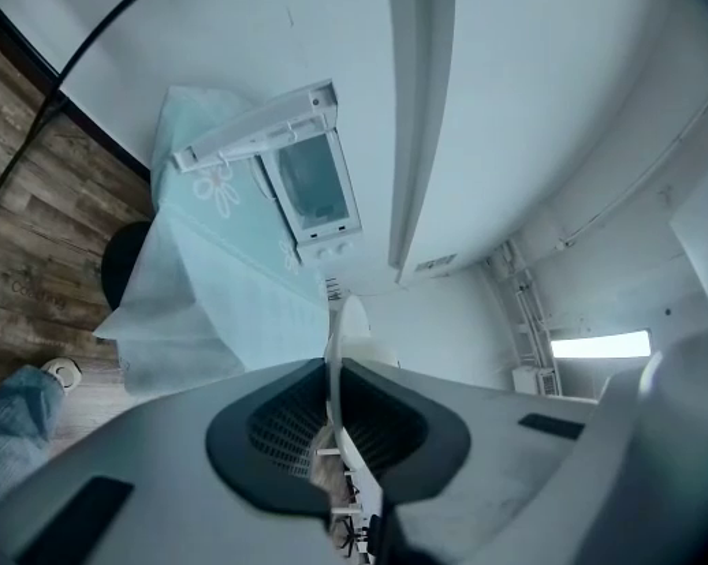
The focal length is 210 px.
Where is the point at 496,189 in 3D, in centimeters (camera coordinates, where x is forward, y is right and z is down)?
(134.1, 111.4, -68.3)

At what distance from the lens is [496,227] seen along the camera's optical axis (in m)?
2.07

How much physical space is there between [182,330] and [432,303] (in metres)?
3.51

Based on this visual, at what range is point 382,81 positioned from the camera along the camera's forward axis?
2.057 ft

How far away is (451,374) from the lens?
2988 millimetres

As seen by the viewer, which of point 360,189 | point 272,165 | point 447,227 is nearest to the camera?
point 272,165

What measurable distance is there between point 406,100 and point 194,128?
36.21 inches

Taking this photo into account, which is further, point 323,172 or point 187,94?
point 323,172

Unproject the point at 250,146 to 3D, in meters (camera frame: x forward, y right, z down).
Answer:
(0.360, -0.223, -0.297)

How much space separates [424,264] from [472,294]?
4.360 feet

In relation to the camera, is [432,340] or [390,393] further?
[432,340]

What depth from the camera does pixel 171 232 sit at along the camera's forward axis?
213 mm

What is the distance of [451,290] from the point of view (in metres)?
3.42

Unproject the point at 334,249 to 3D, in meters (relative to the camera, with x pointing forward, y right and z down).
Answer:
(0.717, -0.069, -0.118)

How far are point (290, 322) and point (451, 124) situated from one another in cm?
105.7

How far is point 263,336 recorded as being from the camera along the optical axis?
1.323ft

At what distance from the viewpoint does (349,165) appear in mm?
1059

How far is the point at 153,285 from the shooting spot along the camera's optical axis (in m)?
0.21

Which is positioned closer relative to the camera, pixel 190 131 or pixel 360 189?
pixel 190 131

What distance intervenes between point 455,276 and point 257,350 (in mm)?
3690

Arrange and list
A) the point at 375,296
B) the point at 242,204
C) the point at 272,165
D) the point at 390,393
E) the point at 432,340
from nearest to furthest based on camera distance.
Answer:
the point at 390,393
the point at 242,204
the point at 272,165
the point at 432,340
the point at 375,296

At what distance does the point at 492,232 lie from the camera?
219.9cm

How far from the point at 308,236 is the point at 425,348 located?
302.1 cm
